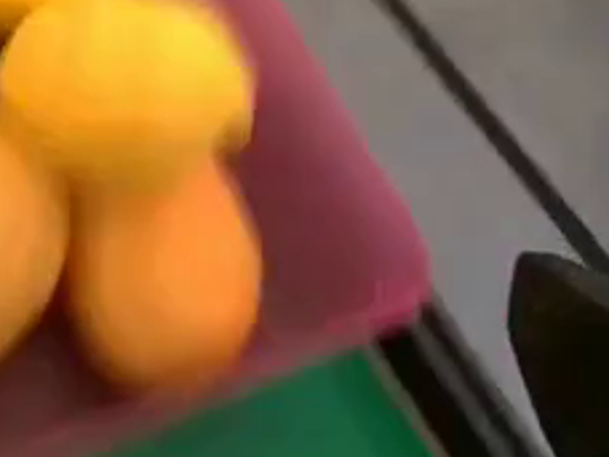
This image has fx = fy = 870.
distance the surface at (423,439) to the surface at (410,44): 1.63 meters
the surface at (410,44) depth from viewpoint: 1.86 meters
depth at the surface at (484,52): 1.96 meters
